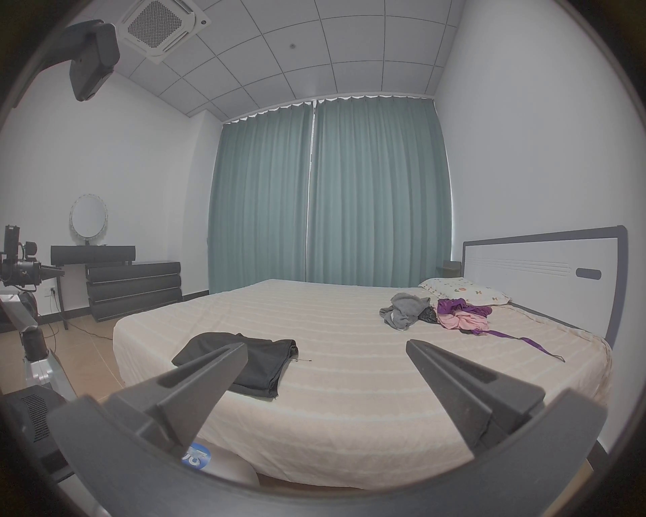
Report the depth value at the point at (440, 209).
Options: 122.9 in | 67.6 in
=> 67.6 in
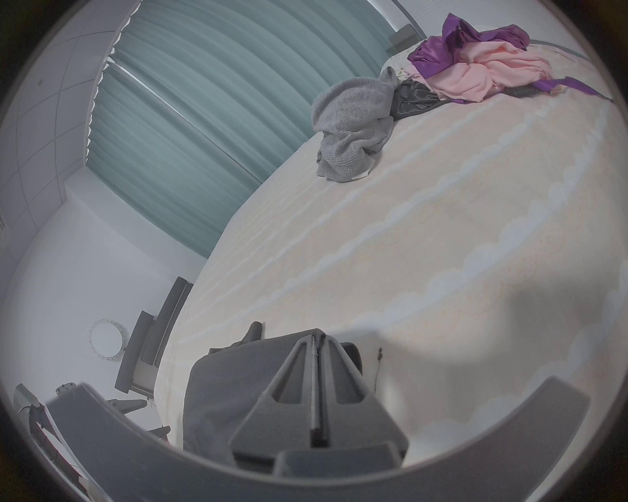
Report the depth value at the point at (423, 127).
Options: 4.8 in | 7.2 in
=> 7.2 in
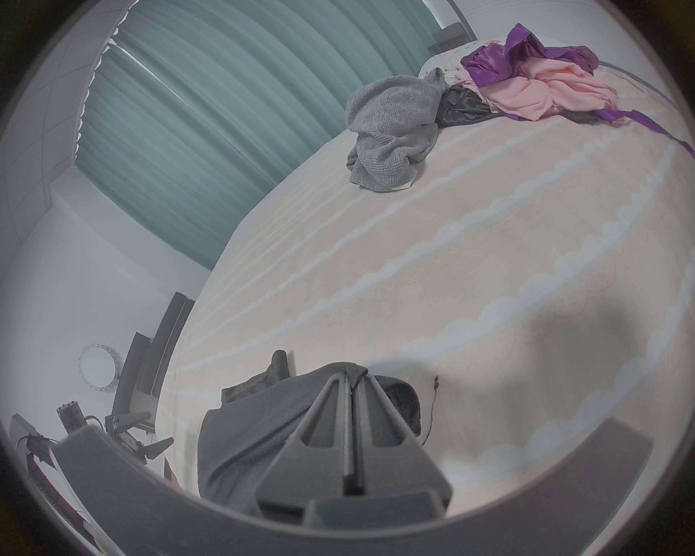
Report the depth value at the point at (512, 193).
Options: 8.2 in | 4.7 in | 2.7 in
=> 4.7 in
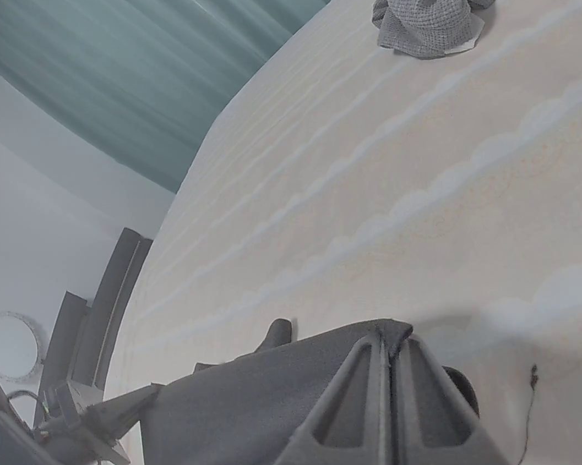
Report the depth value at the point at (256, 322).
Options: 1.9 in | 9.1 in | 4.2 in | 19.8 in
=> 9.1 in
